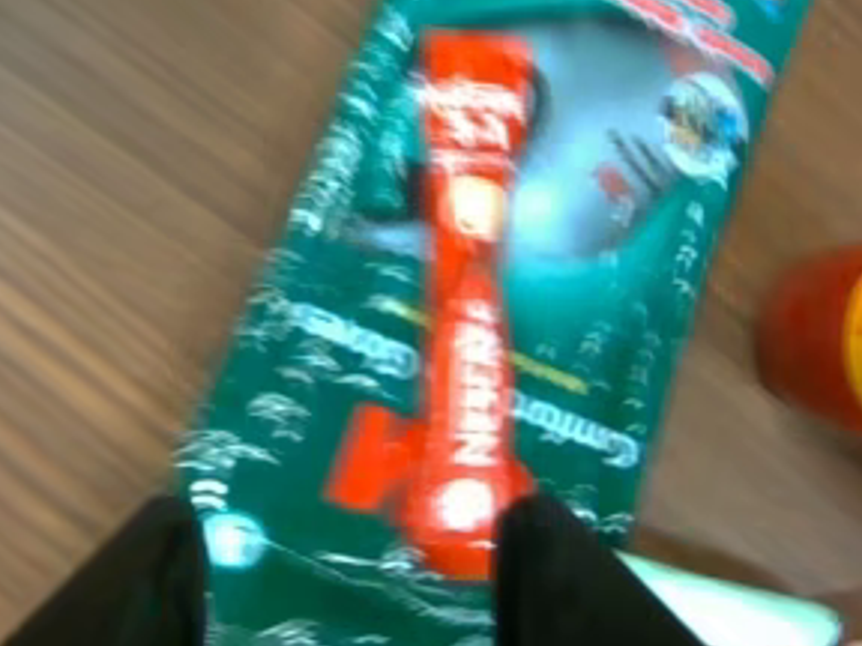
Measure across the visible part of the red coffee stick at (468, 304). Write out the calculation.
True span ≈ 15.5 cm
Edge pixels: (457, 578), (480, 35)
Span in the image = sqrt((480 - 457)^2 + (578 - 35)^2) = 543 px
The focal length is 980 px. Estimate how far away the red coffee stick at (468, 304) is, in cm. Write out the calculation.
Depth = focal length * true span / span in the image = 980 * 15.5 / 543 = 28.0 cm
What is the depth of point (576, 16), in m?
0.297
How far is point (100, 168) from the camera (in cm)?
27.8
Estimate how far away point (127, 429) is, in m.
0.274
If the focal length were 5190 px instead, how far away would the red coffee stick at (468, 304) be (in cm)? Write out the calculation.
Depth = focal length * true span / span in the image = 5190 * 15.5 / 543 = 148.1 cm
